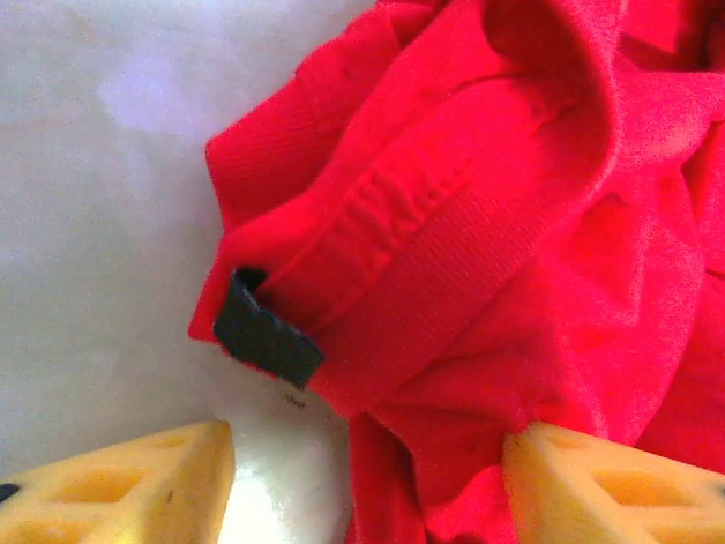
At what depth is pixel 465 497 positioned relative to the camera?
88 millimetres

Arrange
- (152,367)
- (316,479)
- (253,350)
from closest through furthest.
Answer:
1. (253,350)
2. (152,367)
3. (316,479)

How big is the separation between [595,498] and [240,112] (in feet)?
0.29

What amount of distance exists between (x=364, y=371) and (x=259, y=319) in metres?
0.02

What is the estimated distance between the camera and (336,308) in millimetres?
70

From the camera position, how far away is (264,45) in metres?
0.09

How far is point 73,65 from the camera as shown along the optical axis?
7.4 cm

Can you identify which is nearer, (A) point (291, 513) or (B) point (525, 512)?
(B) point (525, 512)

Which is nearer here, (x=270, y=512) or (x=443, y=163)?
(x=443, y=163)

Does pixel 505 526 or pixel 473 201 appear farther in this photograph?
pixel 505 526

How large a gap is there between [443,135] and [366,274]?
2.5cm

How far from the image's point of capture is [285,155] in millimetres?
81

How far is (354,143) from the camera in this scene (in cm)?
7.2

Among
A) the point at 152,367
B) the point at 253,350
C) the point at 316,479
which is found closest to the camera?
the point at 253,350

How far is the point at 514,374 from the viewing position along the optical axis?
7.9 centimetres

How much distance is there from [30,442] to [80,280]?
28mm

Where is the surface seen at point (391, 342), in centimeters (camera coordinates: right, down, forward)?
(0.5, 1.1, 7.2)

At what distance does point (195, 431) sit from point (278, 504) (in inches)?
1.27

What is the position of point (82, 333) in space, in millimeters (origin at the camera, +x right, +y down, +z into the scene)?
(-48, 11, 77)

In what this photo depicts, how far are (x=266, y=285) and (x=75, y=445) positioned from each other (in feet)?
0.15

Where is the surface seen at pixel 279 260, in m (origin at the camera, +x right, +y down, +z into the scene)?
(-0.012, -0.002, 0.068)

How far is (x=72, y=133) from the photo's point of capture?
75mm

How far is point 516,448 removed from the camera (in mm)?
85
